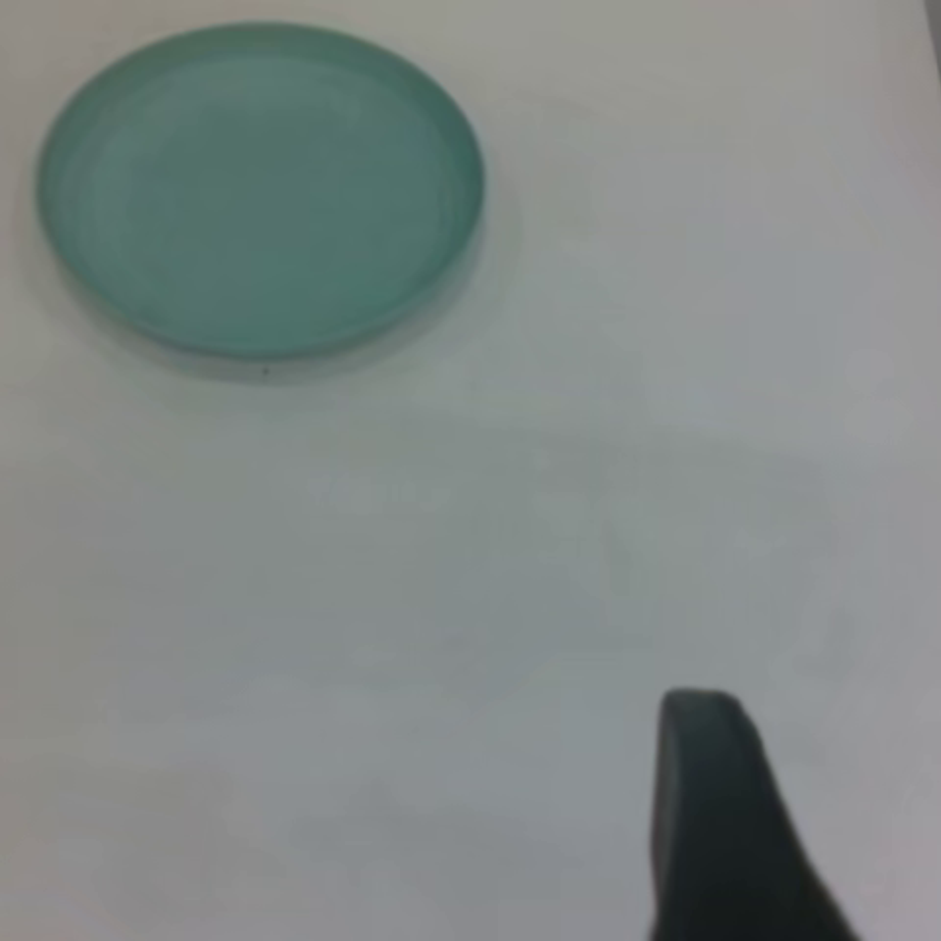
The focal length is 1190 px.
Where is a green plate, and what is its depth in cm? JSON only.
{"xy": [261, 185], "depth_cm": 56.1}
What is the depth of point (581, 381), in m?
0.522
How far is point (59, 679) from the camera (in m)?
0.444
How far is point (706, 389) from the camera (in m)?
0.523
